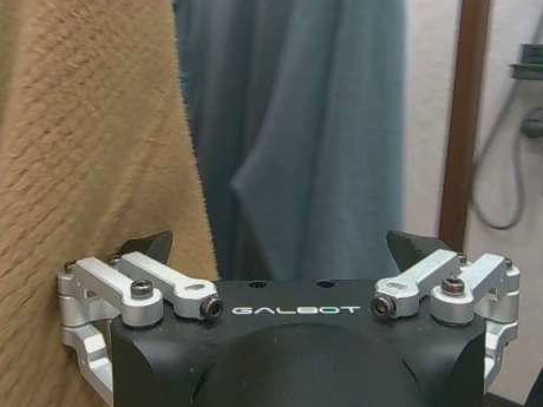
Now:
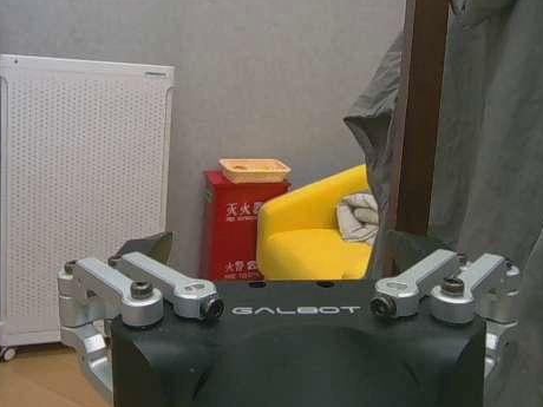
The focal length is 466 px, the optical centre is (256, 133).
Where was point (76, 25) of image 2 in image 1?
out of view
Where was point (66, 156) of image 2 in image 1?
out of view
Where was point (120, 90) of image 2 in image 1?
out of view
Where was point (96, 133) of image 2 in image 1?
out of view
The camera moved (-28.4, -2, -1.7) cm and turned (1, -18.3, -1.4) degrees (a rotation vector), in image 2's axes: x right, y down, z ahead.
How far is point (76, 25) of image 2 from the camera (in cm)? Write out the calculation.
Same point in image 1: out of view, so can't triangulate
Depth by eye ≈ 155.6 cm
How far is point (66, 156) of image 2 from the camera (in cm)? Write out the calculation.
Same point in image 1: out of view, so can't triangulate
Depth by eye ≈ 120.5 cm
